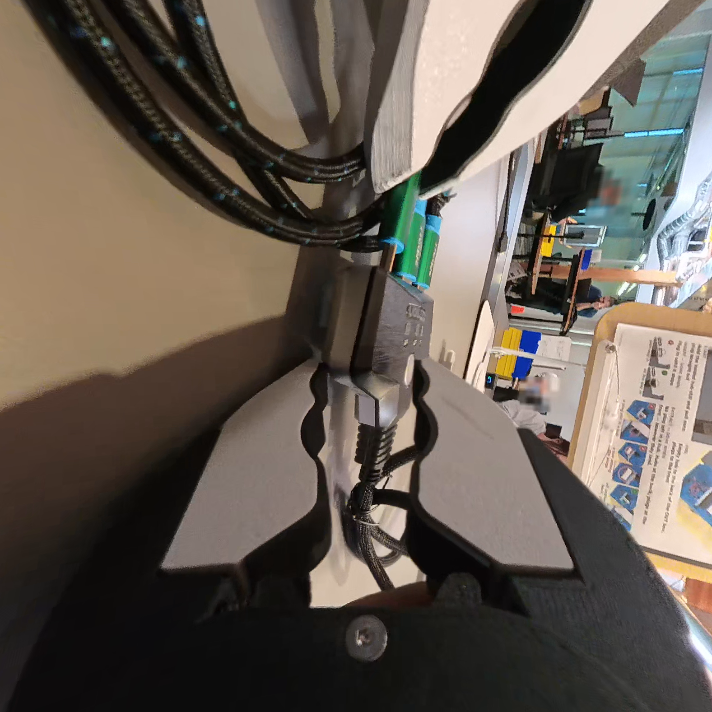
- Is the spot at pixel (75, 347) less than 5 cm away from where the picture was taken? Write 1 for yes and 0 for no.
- 0
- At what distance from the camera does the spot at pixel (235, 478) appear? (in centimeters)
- 7.9 cm.
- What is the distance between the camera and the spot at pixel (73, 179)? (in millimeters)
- 72 mm.
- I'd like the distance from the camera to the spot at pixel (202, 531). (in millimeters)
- 67 mm.
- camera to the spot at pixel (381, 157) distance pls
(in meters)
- 0.117 m.
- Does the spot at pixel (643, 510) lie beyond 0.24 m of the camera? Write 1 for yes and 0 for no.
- 1
